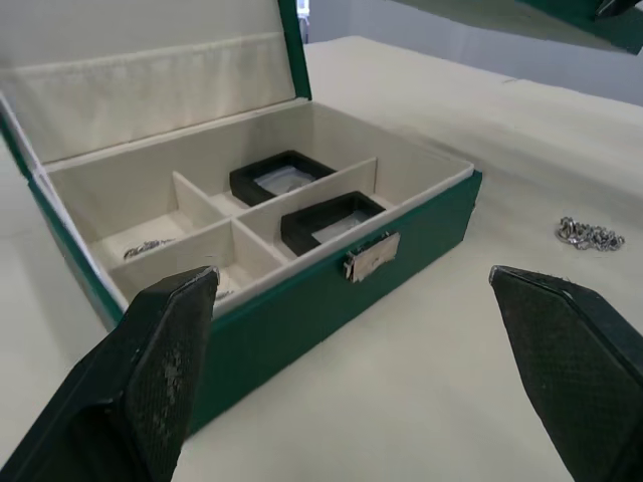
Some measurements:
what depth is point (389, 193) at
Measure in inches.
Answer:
Somewhere near 12.3 in.
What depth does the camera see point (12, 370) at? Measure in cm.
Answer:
19.4 cm from the camera.
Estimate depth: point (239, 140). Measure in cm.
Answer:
About 30.5 cm from the camera.
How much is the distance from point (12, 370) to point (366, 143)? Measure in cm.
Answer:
About 26.3 cm apart.
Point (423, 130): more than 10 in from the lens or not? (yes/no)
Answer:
Yes.
